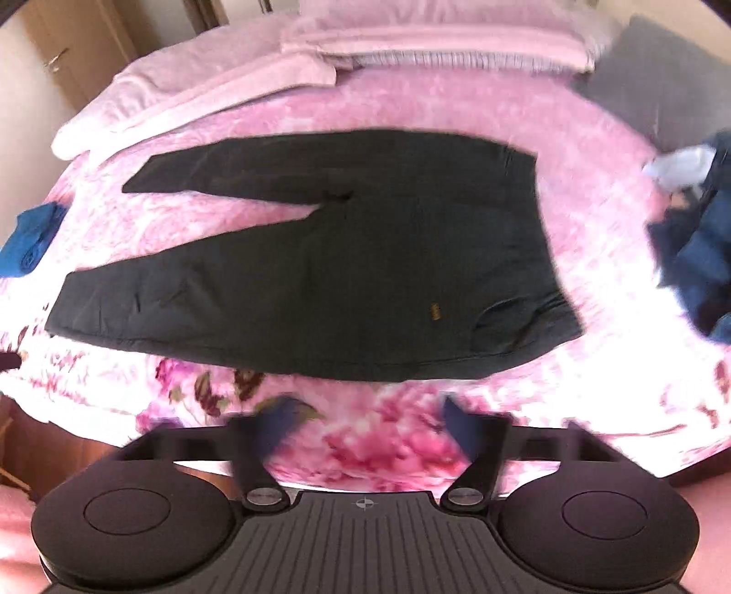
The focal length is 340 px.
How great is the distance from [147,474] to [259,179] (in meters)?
0.580

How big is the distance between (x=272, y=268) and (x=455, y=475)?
334mm

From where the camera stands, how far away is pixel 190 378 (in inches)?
15.33

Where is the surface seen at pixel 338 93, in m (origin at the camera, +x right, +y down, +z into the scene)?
(-0.068, -0.531, 0.682)

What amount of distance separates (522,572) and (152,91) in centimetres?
108.9

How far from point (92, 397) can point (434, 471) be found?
50.2cm

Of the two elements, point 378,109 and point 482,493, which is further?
point 378,109

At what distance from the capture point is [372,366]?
1.194 feet

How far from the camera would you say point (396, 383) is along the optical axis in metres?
0.359

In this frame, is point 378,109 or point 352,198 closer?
point 352,198

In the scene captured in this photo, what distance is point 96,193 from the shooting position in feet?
2.225

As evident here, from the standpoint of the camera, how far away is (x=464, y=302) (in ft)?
1.238

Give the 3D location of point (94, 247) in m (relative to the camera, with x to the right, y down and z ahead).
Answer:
(-0.590, -0.154, 0.558)

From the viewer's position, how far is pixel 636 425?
29.8 cm

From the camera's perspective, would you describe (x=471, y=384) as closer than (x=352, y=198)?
Yes

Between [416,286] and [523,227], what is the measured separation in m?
0.183

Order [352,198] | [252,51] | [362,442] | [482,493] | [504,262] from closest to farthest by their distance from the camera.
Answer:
[482,493], [362,442], [504,262], [352,198], [252,51]

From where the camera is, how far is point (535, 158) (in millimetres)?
491

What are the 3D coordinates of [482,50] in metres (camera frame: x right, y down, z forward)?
(0.287, -0.665, 0.619)

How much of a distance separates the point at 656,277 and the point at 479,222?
0.958 feet

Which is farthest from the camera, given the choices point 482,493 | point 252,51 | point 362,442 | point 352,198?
point 252,51

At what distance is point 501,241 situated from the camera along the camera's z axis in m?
0.413

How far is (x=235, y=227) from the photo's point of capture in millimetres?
512
